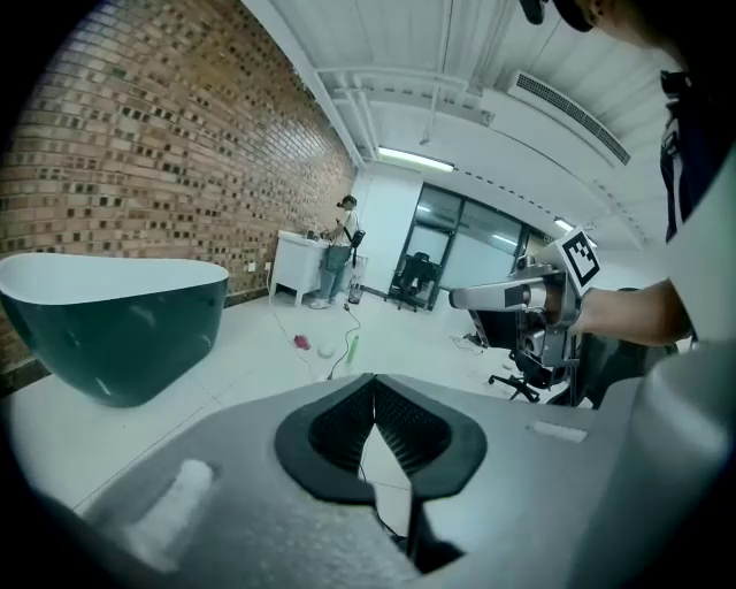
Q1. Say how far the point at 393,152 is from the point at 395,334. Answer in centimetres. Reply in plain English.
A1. Somewhere around 263 centimeters.

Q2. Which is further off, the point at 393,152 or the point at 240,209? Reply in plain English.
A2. The point at 393,152 sits farther back.

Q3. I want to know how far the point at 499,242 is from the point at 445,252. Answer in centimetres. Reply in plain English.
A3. I'd say 129 centimeters.

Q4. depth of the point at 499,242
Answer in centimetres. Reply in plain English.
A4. Roughly 323 centimeters.

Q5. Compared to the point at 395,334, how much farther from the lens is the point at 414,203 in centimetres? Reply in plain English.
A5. I'd say 119 centimeters.

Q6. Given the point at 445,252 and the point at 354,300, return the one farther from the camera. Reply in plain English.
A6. Probably the point at 445,252.

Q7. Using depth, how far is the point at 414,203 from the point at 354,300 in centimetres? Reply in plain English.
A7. 227 centimeters or so.

